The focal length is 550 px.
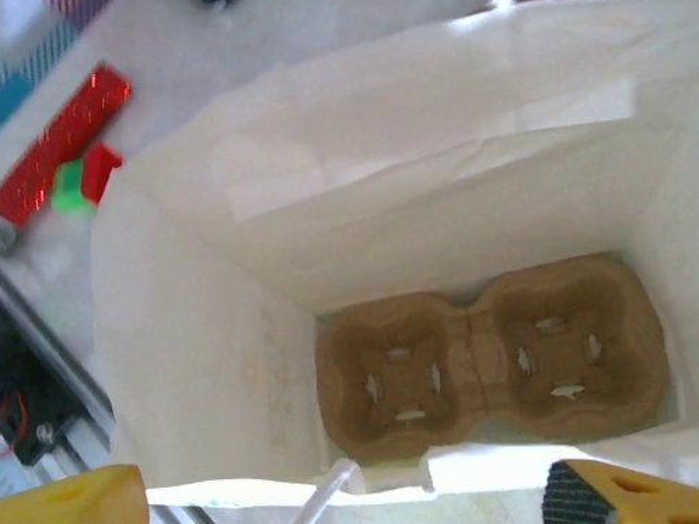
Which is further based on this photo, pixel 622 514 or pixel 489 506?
pixel 489 506

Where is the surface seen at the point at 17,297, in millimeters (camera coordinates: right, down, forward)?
(-330, 35, 535)

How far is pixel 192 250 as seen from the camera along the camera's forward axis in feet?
0.759

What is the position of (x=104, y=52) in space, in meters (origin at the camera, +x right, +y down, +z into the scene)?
(-0.275, -0.235, 0.618)

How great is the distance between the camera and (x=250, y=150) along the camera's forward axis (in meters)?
0.203

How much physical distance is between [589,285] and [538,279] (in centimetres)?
3.2

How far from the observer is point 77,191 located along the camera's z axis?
51.9 cm

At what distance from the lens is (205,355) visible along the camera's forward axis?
228 millimetres

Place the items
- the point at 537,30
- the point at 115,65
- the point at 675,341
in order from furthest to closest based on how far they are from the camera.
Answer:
the point at 115,65 > the point at 675,341 > the point at 537,30

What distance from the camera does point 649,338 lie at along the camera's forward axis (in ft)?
1.075

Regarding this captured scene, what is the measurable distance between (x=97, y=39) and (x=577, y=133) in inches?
23.44

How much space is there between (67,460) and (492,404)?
0.359m

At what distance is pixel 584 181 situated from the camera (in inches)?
10.00

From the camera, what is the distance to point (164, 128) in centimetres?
55.4

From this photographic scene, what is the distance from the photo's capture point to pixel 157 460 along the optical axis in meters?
0.178

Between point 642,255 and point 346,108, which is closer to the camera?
point 346,108

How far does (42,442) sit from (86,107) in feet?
1.058

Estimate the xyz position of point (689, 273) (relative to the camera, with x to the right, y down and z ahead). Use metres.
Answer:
(0.157, 0.006, 0.255)

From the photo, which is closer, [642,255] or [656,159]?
[656,159]

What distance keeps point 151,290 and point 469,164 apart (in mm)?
133

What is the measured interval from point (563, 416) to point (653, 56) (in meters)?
0.218

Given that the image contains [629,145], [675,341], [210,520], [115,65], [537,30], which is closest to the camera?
[537,30]

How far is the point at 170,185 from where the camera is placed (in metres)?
0.205
